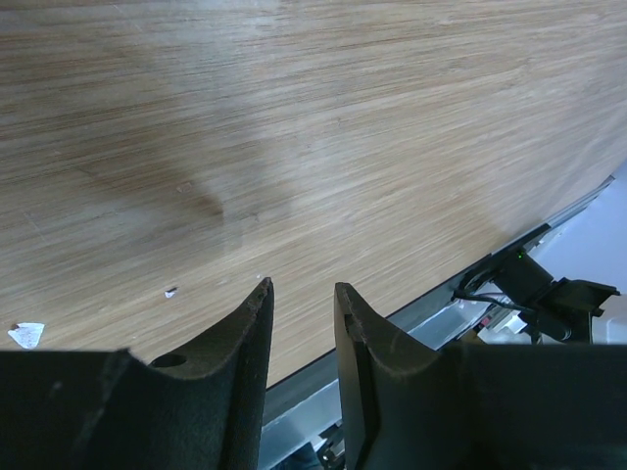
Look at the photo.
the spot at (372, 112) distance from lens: 145 millimeters
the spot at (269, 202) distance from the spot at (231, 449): 95 millimeters
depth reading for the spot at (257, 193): 140 millimeters
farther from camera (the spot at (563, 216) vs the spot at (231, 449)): The spot at (563, 216)
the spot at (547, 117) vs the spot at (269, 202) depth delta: 111 millimeters
